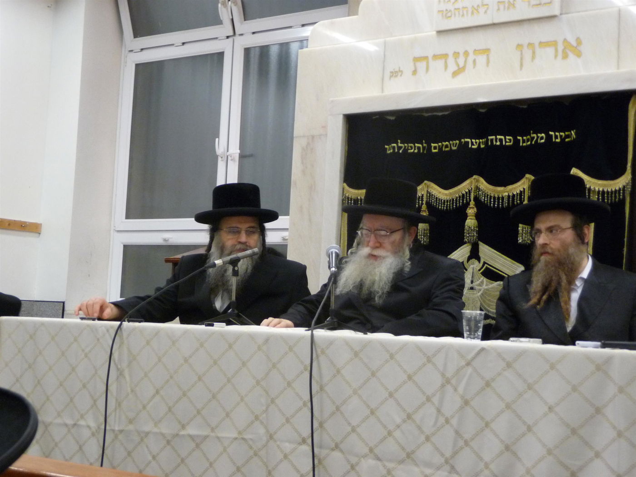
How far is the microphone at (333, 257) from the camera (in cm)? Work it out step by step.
Edges: (333, 244), (333, 274)
Real span across the line of sight ~ 9.9 cm
Span in pixels = 274 - 244 = 30 px
Focal length ~ 1070 px
Distance = focal length * real span / span in pixels = 1070 * 9.9 / 30 = 353.1 cm
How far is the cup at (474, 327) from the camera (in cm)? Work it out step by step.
Edges: (473, 310), (473, 340)
Real span across the line of sight ~ 9.1 cm
Span in pixels = 340 - 310 = 30 px
Distance = focal length * real span / span in pixels = 1070 * 9.1 / 30 = 324.6 cm
